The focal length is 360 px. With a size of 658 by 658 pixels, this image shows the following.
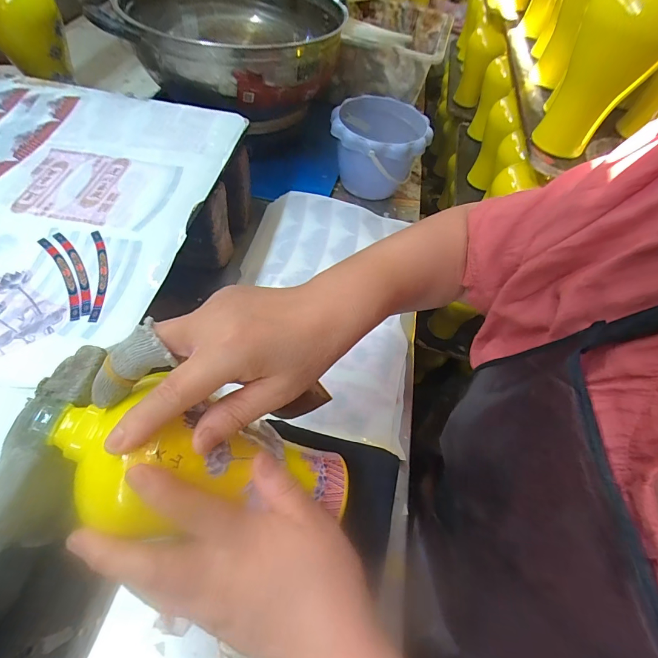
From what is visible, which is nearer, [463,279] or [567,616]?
[567,616]

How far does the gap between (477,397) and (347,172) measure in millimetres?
487

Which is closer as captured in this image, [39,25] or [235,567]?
[235,567]

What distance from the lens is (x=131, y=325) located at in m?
0.29

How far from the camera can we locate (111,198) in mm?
373

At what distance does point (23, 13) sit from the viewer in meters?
0.48

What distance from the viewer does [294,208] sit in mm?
593

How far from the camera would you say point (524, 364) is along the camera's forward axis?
26.4 centimetres

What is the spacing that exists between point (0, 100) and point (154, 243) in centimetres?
34.6

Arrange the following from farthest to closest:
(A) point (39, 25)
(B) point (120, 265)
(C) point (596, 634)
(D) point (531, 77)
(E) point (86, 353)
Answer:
(D) point (531, 77), (A) point (39, 25), (B) point (120, 265), (E) point (86, 353), (C) point (596, 634)

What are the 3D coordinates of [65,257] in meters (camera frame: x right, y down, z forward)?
(-0.240, -0.065, 0.327)

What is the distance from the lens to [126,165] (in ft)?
1.32

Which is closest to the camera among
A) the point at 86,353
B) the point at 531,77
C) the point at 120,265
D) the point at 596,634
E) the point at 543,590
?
the point at 596,634

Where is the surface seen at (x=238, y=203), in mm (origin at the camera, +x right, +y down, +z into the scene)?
(-132, -183, 524)

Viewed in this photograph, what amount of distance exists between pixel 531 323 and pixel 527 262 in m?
0.06

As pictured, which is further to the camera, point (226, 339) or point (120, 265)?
point (120, 265)

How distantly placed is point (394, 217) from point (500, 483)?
48.3cm

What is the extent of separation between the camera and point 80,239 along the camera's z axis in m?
0.34

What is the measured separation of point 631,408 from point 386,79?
0.81 metres

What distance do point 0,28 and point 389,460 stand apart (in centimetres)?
73.8

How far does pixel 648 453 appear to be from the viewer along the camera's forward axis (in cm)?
19.1

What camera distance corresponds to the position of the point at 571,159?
0.48 m

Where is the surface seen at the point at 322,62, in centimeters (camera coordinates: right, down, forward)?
(-1.0, -40.7, 54.9)
